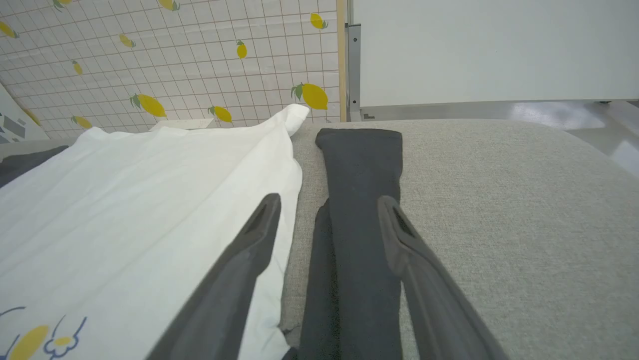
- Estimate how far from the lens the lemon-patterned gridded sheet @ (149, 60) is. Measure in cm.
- The camera is 77.1cm from the lemon-patterned gridded sheet @ (149, 60).
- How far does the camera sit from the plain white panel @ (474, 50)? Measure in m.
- Looks like 0.811m.
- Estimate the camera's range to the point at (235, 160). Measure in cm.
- 27.1cm from the camera.
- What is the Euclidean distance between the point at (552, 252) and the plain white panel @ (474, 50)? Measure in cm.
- Around 88.5cm, point to point.
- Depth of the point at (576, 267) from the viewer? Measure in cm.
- 15.2cm from the camera.
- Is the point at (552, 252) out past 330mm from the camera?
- nope
